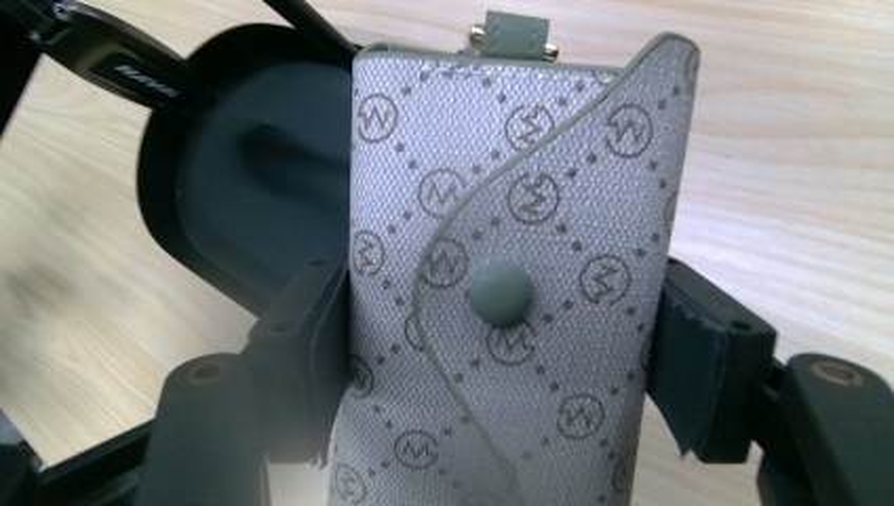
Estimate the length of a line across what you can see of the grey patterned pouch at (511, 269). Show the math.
Physical span ≈ 5.4 cm
Edge pixels: (350, 260), (663, 278)
Apparent span = √((663 - 350)² + (278 - 260)²) = 314 px
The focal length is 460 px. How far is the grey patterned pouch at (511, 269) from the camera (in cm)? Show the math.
Depth = focal length × physical span / apparent span = 460 × 5.4 / 314 = 7.9 cm
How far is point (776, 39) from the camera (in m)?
0.195
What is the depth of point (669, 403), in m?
0.079
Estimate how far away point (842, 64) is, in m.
0.185
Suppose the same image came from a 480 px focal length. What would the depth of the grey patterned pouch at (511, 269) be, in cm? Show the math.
Depth = focal length × physical span / apparent span = 480 × 5.4 / 314 = 8.3 cm
